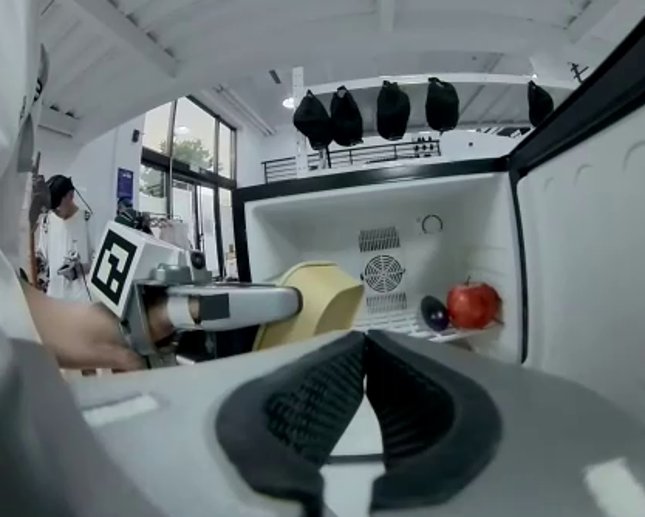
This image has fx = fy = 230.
From the camera, how far is the surface at 477,78, in cm? Answer in JSON. -> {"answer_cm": 75.3}
From where this photo was taken, how far away is the surface at 554,188, in cm? Answer in JSON. -> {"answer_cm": 14.6}
how far away is the surface at 333,246 from the camera in this shot
Report lengths in cm. Answer in JSON. -> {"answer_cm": 51.9}
Depth-wise, the surface at 489,369 or the surface at 170,144: which comes first? Answer in JSON. -> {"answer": "surface at 489,369"}
Which is closer: the surface at 320,367, the surface at 457,189? Answer in JSON. -> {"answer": "surface at 320,367"}
How much is the distance from the surface at 457,189 to the surface at 554,188, in cm? Answer in JSON. -> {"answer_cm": 18.1}
Please estimate how far the surface at 477,78 lies from the surface at 333,246. Report lengths in cm. Answer in JSON. -> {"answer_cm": 111.1}
